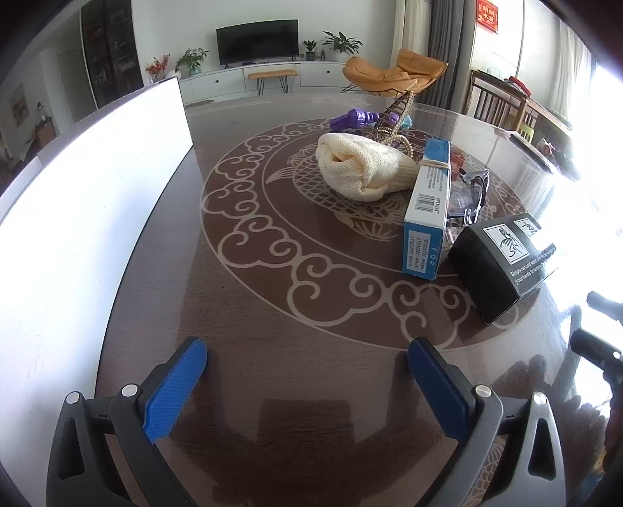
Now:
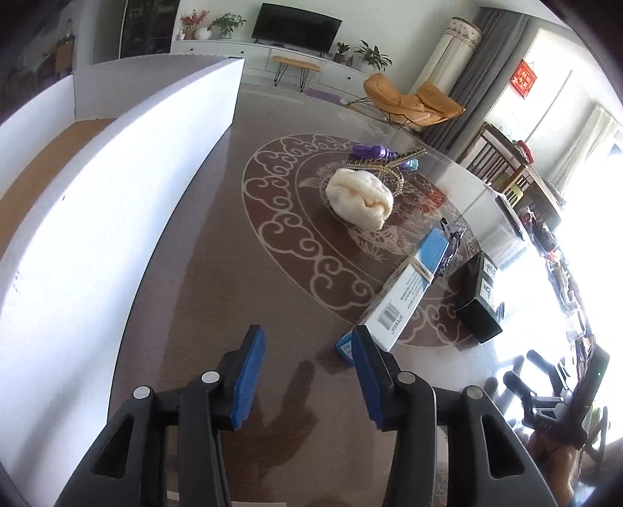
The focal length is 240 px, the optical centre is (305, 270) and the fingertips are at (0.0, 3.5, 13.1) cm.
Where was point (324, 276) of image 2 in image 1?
[307, 283]
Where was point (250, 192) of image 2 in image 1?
[209, 208]
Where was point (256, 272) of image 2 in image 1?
[217, 300]
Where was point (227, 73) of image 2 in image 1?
[159, 94]
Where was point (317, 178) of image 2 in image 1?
[289, 167]
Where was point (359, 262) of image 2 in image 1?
[357, 251]
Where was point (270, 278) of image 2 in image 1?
[233, 304]
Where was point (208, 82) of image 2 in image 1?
[133, 111]
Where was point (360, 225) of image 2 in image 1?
[350, 200]
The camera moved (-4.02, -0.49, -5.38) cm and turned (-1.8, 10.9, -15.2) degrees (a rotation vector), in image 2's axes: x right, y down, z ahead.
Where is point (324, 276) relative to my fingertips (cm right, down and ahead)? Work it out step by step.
Match in image 1: (307, 283)
Lens distortion: small
Without the rotation = (307, 283) rotated by (1.8, -10.9, 15.2) degrees = (259, 270)
Disparity in x = 259 - 324 = -65 px
Pixels from centre = 259 - 305 = -46 px
Depth = (focal length × move right - pixels from centre × move ahead) / disparity = (240 × (-4.02) - (-46) × (-5.38)) / (-65) = (-964.8 - 247.48) / (-65) = -1212.28 / (-65) = 18.7 cm
Right of the camera = (x - centre x) × depth / focal length = (324 - 305) × 18.7 / 240 = 1.5 cm
Down from the camera = (y - centre y) × depth / focal length = (276 - 270) × 18.7 / 240 = 0.5 cm
From the fingertips = (right, down, depth) - fingertips = (1.5, 0.5, 18.7) - (0.0, 3.5, 13.1) = (1.5, -3.0, 5.6) cm
Between the fingers? no
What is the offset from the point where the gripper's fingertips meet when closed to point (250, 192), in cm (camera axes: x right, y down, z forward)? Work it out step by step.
Match in image 1: (209, 208)
Lens distortion: small
Without the rotation = (209, 208) rotated by (1.8, -10.9, 15.2) degrees = (174, 162)
Disparity in x = 174 - 250 = -76 px
Pixels from centre = 174 - 305 = -131 px
Depth = (focal length × move right - pixels from centre × move ahead) / disparity = (240 × (-4.02) - (-131) × (-5.38)) / (-76) = (-964.8 - 704.78) / (-76) = -1669.58 / (-76) = 22.0 cm
Right of the camera ≈ -5.3 cm
Down from the camera ≈ -7.5 cm
From the fingertips = (right, down, depth) - fingertips = (-5.3, -7.5, 22.0) - (0.0, 3.5, 13.1) = (-5.3, -11.0, 8.9) cm
Between the fingers? no
